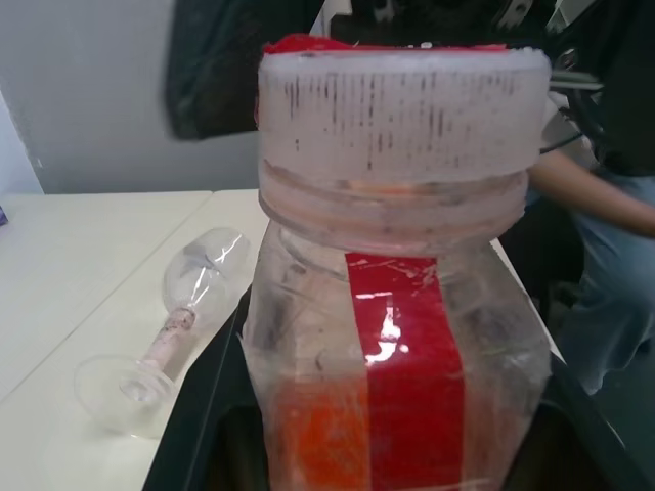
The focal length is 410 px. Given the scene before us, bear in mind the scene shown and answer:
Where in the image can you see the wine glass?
(173,327)

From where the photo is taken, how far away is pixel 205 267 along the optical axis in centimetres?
32.8

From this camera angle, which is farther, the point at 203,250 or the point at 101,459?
the point at 203,250

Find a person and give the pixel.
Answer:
[603, 234]

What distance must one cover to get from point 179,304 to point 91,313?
12.3 cm

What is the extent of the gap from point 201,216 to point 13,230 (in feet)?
0.849

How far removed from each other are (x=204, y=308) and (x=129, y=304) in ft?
0.367

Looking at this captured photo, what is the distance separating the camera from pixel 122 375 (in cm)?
25.4

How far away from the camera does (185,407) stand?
60 millimetres

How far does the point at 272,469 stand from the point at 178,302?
0.270 metres

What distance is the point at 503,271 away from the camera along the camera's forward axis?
68mm

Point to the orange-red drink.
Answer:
(316, 439)

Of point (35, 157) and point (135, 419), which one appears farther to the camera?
point (35, 157)

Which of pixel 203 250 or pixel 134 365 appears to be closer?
pixel 134 365

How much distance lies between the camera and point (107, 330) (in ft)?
1.142

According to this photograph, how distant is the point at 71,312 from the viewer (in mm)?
375

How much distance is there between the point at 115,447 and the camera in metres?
0.244

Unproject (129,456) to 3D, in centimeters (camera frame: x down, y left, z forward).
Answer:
(12.5, 11.8, 23.8)

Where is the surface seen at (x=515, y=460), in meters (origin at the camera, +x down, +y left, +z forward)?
(0.033, -0.029, 0.063)

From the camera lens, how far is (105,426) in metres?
0.258
